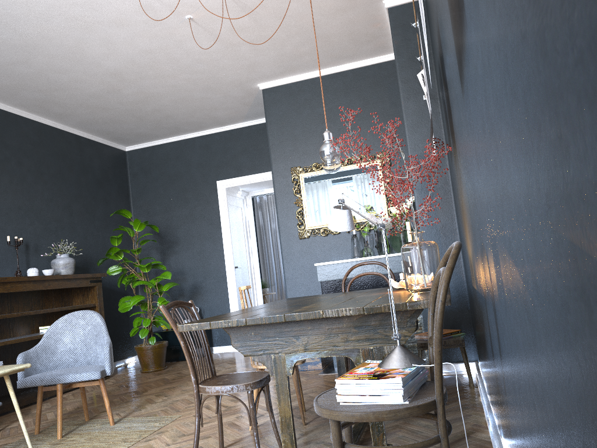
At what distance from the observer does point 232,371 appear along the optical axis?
521 centimetres

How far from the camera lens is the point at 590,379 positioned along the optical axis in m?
0.53

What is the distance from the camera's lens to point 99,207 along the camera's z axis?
21.9ft

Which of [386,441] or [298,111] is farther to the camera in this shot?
[298,111]

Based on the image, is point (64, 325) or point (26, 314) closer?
point (64, 325)

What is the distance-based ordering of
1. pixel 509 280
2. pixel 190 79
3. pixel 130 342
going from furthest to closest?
pixel 130 342, pixel 190 79, pixel 509 280

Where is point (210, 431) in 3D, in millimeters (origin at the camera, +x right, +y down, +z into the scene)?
(-538, 1211, 3146)

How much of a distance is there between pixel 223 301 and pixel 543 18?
6601 millimetres

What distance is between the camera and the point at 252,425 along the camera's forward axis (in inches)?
95.3

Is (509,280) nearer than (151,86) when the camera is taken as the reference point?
Yes

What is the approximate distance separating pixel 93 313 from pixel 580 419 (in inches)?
148

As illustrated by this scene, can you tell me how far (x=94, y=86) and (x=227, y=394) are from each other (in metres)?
3.94

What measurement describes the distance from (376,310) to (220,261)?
5.16 m

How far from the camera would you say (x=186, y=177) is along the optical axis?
7.14 m

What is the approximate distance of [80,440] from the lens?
327 centimetres

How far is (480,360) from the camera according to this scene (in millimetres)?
3406

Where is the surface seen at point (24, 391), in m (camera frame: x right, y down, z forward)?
(-2.65, 1.53, 5.00)

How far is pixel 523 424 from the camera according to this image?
1.26 metres

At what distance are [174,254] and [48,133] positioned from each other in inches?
86.4

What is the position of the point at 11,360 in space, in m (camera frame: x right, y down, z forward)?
(-2.77, 1.24, 4.98)

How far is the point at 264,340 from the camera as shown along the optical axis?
7.41 feet

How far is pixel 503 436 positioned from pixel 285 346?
968 millimetres

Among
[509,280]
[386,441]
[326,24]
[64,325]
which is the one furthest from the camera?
[326,24]
